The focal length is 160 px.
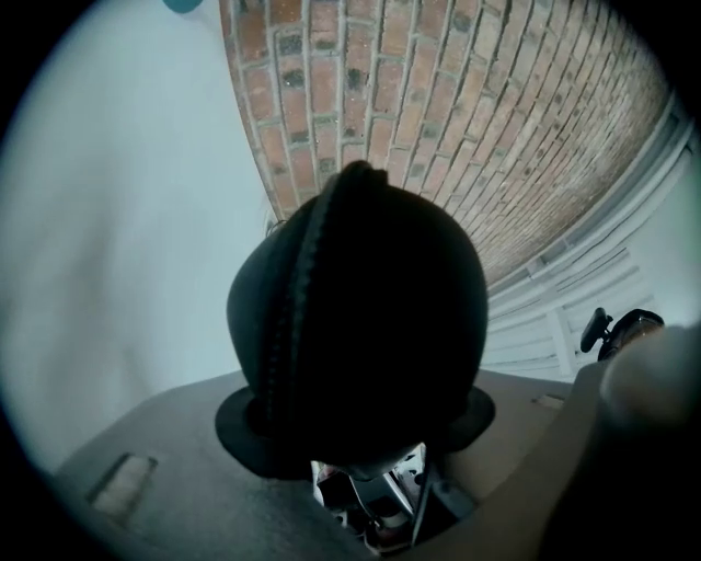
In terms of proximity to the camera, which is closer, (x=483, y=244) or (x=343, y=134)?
(x=343, y=134)

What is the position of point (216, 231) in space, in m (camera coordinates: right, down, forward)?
(-0.208, -0.062, 0.203)

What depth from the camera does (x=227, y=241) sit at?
23.1cm

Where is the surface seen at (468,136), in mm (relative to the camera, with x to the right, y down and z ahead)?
(283, -340, 290)

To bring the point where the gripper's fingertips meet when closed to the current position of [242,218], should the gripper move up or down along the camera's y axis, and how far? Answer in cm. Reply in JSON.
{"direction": "up", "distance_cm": 16.0}

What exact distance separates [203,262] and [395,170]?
453 millimetres

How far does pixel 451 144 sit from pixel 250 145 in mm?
475

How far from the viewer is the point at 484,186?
1.407ft

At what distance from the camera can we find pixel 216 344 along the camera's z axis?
0.18 m

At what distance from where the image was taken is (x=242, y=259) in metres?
0.28

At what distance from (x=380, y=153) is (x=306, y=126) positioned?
0.18m

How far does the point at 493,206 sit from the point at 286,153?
0.73 m

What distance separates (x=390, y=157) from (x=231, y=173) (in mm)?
347

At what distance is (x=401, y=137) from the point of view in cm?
30.6

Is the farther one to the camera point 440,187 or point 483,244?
point 483,244

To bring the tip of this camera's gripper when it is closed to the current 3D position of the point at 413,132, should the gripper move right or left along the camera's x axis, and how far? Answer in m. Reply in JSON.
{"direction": "right", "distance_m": 0.126}

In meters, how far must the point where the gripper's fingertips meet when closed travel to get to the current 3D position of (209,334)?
0.21

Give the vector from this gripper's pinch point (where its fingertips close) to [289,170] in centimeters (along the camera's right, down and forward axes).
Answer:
(-16.5, -30.3, 24.0)

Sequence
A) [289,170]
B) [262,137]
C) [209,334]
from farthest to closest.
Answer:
[289,170] > [262,137] > [209,334]

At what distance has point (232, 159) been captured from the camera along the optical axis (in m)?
0.22

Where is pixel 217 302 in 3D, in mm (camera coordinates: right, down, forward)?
(-200, 44, 199)

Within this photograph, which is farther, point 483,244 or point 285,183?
point 483,244

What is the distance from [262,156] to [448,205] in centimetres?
57.5

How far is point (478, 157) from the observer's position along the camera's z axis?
33.8 centimetres

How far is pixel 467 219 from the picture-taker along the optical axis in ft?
1.89

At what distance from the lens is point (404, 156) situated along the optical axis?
34.9 cm

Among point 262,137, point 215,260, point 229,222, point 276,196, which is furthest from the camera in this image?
point 276,196
